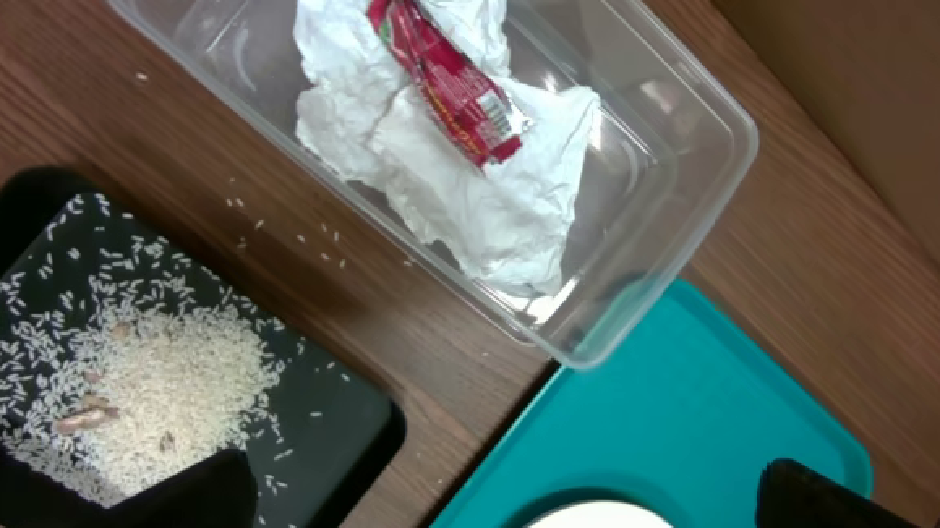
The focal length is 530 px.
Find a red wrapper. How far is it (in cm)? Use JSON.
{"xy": [477, 114], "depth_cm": 34.5}
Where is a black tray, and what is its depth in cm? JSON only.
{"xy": [347, 442], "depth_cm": 37.5}
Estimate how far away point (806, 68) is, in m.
0.408
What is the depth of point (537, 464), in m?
0.409
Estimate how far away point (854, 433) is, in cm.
47.8
